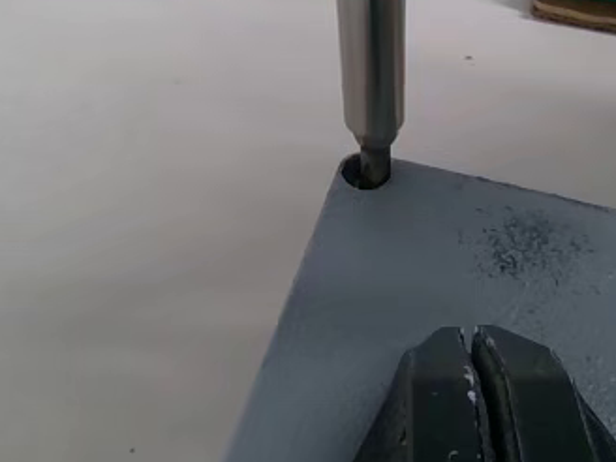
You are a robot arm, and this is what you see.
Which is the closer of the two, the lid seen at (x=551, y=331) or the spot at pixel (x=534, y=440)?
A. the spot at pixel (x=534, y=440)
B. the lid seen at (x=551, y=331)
A
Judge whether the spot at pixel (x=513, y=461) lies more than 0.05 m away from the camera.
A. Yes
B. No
A
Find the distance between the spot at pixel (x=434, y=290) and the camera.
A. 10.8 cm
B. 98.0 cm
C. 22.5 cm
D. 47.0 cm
A
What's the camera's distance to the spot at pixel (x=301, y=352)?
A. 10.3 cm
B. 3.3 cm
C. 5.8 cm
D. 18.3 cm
A
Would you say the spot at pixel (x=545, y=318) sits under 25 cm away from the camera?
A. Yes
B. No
A
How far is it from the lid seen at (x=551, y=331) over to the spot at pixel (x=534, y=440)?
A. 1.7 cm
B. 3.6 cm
B
